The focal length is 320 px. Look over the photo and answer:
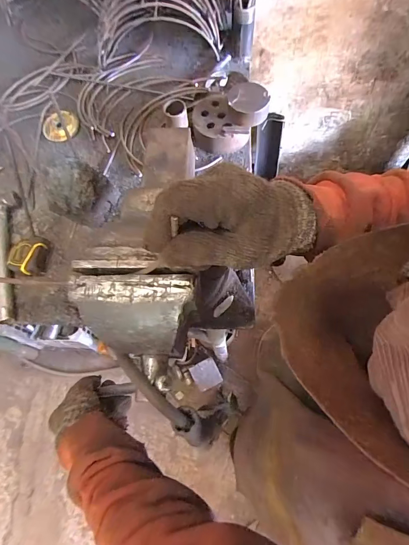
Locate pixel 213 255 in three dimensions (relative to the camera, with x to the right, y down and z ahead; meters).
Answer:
(0.007, -0.013, 0.252)

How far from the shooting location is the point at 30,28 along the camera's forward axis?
0.724 metres

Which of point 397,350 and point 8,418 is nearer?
point 397,350

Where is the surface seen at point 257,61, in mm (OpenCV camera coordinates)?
(171, -675, 1035)

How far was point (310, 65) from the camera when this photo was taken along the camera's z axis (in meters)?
1.031

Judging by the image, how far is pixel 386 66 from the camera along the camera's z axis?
3.358ft

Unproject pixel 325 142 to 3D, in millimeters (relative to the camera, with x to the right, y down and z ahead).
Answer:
(493, -529, 1314)

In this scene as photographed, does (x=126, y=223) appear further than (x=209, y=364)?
No

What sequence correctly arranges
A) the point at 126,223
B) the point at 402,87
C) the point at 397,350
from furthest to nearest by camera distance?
the point at 402,87, the point at 126,223, the point at 397,350

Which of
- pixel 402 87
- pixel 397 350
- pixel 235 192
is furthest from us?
pixel 402 87

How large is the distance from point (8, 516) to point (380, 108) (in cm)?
191.6

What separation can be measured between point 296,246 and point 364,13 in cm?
99.2

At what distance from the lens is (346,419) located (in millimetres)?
183

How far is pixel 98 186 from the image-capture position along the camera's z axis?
1.746ft

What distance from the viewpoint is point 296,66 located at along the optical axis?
1038mm

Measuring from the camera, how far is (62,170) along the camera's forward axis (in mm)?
482

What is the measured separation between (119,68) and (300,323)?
680mm

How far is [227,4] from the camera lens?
0.662 metres

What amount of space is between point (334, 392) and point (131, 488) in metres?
0.216

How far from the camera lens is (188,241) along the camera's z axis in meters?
0.244

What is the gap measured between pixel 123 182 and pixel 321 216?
0.433m

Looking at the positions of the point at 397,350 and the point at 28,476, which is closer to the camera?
the point at 397,350

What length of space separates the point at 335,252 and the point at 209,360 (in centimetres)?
102.1
